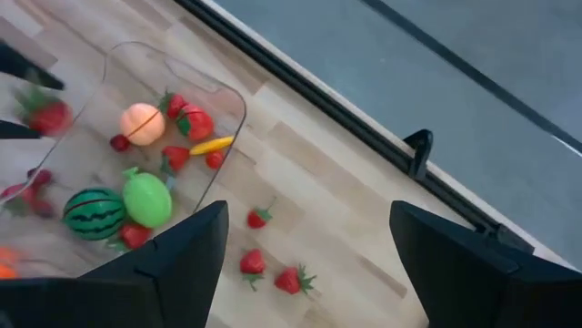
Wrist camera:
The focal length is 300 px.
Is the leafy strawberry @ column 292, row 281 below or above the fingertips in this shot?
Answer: Below.
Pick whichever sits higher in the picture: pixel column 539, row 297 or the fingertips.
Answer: The fingertips.
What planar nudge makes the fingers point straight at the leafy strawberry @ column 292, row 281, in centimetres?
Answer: 1 cm to the left; 21 cm down.
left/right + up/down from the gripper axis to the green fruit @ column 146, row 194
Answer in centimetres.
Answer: 18 cm to the left; 11 cm down.
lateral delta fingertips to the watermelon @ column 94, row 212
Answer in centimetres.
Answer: 23 cm to the left.
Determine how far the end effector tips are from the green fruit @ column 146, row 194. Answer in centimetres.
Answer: 31 cm.
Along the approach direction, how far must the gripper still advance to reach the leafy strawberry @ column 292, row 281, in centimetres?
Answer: 20 cm.
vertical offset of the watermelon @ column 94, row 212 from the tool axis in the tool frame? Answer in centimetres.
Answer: 11 cm down.
